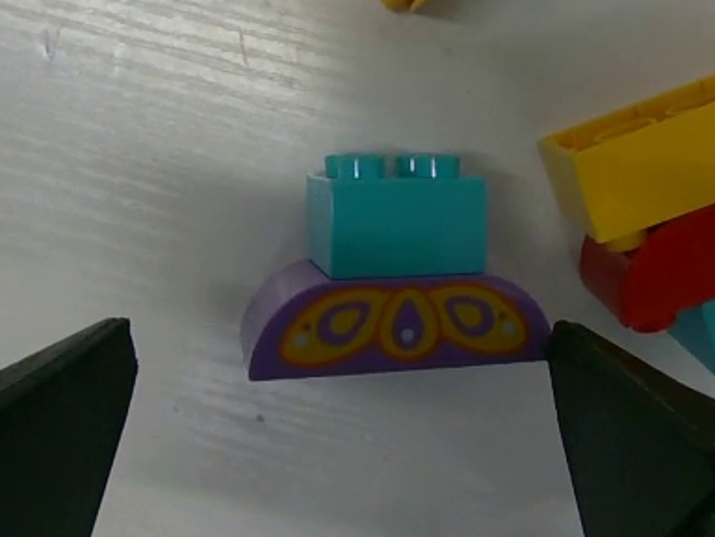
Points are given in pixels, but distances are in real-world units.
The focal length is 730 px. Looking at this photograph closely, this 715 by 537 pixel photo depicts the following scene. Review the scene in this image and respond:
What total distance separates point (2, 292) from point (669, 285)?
15.6cm

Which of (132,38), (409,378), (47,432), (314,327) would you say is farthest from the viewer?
(409,378)

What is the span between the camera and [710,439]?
86 mm

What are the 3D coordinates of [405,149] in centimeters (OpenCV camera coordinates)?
(1.1, -2.8, 17.1)

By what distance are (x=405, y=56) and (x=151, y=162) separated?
2.55 inches

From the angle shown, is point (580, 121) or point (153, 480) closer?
point (580, 121)

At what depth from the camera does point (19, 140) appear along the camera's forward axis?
0.566 ft

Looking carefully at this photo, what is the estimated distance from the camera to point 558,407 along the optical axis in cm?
14.4

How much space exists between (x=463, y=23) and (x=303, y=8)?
36 mm

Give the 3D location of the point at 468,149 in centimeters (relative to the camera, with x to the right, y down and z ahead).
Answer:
(2.6, -2.8, 17.1)

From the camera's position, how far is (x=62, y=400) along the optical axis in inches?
4.61

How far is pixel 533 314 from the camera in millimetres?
148

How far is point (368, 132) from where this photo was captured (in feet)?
0.558

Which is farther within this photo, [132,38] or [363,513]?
[363,513]

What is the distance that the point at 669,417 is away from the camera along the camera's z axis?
9.3 cm

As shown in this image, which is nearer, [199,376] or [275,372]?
[275,372]

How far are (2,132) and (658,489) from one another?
0.158 metres

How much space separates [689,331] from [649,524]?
73 millimetres

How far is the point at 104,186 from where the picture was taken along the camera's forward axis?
0.175m

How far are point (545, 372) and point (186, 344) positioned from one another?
0.091 m

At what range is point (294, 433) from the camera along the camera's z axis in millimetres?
191

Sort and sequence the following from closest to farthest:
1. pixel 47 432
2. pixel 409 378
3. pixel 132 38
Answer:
pixel 47 432 < pixel 132 38 < pixel 409 378

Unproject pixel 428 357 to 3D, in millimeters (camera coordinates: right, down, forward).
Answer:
(14, 18, 148)
